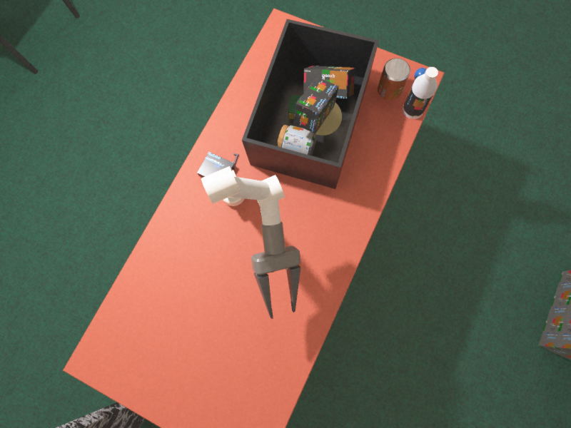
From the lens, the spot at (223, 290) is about 43.7 inches away.
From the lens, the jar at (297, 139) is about 44.1 inches away.
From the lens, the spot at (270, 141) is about 47.8 inches away.
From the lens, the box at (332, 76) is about 44.9 inches away.
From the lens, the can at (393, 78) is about 44.5 inches away.
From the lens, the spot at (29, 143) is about 79.1 inches away.
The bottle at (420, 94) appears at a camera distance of 42.9 inches.
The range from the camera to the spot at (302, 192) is 46.1 inches.
